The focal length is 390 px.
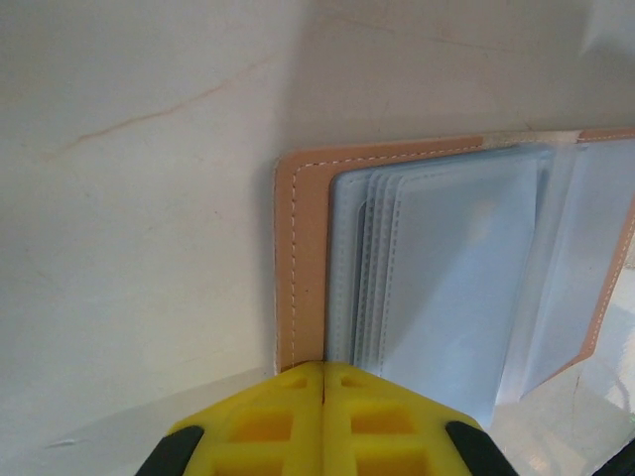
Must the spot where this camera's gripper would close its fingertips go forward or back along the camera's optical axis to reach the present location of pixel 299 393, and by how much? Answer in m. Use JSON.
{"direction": "back", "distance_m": 0.019}

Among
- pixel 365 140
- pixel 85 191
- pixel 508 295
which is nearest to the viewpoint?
pixel 85 191

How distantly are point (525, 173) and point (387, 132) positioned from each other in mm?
39

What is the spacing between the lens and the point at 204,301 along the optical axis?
7.7 cm

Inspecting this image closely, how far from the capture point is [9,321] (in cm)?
6.1

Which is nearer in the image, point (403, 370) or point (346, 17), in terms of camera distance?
point (346, 17)

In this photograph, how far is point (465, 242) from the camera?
0.094m

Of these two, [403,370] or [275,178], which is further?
[403,370]

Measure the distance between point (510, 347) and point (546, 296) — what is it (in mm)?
22

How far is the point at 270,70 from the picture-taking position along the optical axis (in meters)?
0.069

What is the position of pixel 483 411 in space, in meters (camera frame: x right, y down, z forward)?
(0.055, 0.058, 0.130)

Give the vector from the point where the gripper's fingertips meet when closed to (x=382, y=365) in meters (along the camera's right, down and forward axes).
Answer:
(0.014, -0.004, 0.000)

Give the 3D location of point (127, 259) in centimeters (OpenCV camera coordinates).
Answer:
(-3.3, 0.4, 6.7)

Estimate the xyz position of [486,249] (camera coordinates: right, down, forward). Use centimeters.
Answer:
(4.3, 0.3, 10.0)

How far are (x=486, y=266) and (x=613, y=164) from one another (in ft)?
0.233

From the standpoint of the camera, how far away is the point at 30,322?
0.063m

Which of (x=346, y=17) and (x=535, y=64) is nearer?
(x=346, y=17)

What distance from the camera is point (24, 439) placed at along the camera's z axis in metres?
0.068

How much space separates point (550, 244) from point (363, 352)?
7.5 cm

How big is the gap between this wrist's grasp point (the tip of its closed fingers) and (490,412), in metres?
0.074

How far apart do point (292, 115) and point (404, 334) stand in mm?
57

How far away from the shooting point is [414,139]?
9.0 cm

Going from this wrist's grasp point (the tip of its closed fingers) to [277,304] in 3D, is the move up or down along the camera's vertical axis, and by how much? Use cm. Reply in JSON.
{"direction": "up", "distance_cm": 2.1}

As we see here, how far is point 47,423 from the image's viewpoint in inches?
2.74

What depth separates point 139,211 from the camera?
0.214ft

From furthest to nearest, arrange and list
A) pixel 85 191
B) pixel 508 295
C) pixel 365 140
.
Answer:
1. pixel 508 295
2. pixel 365 140
3. pixel 85 191

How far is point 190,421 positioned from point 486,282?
0.263 ft
